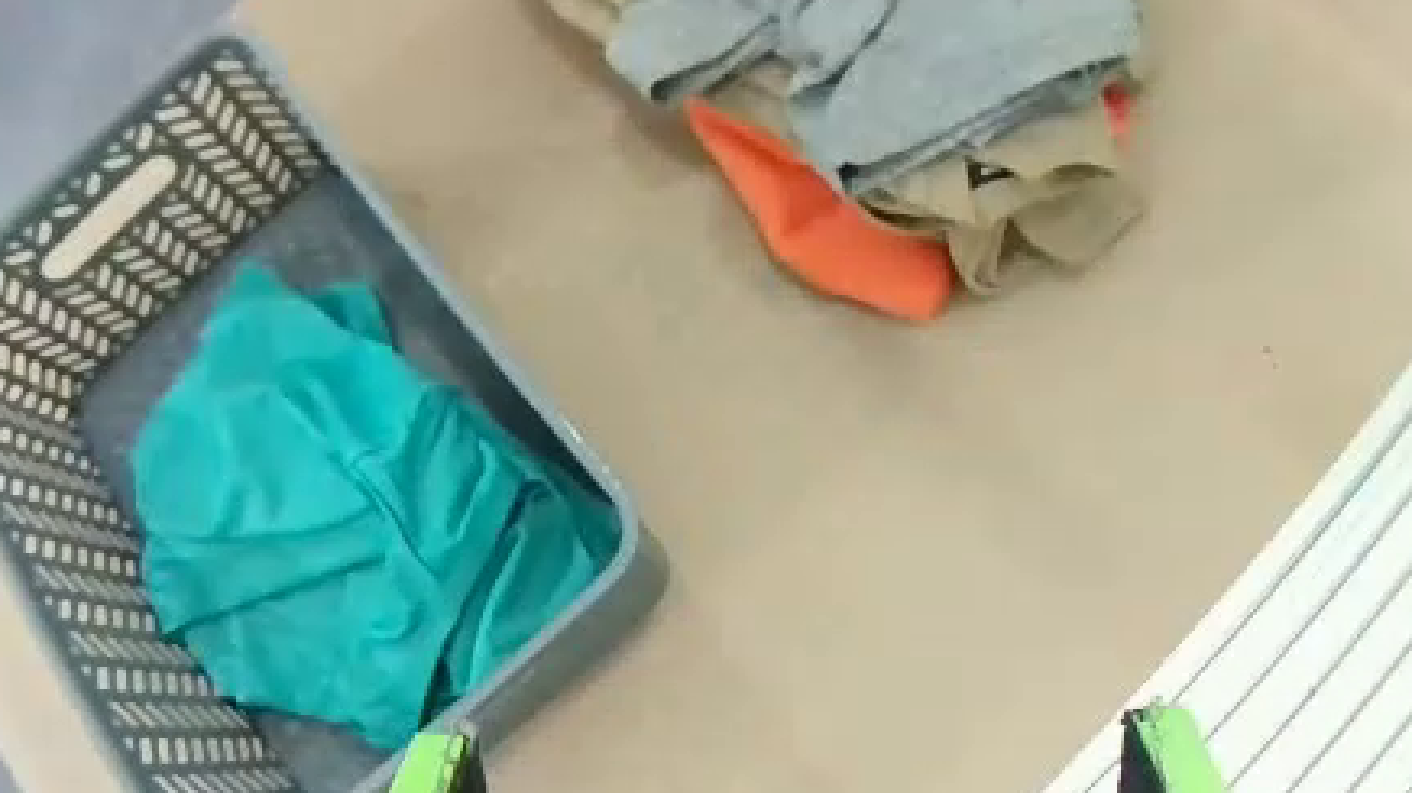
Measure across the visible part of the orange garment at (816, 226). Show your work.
True size ≈ 12.4 cm
Edge pixels: (714, 160), (940, 306)
Apparent size = sqrt((940 - 714)^2 + (306 - 160)^2) = 269 px
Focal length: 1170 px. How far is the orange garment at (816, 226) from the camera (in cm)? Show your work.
Distance from the camera = focal length * true size / apparent size = 1170 * 12.4 / 269 = 53.9 cm
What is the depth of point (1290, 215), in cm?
52.5
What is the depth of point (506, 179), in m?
0.56
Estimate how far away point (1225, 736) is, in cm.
59.6
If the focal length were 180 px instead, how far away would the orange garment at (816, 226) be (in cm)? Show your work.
Distance from the camera = focal length * true size / apparent size = 180 * 12.4 / 269 = 8.3 cm
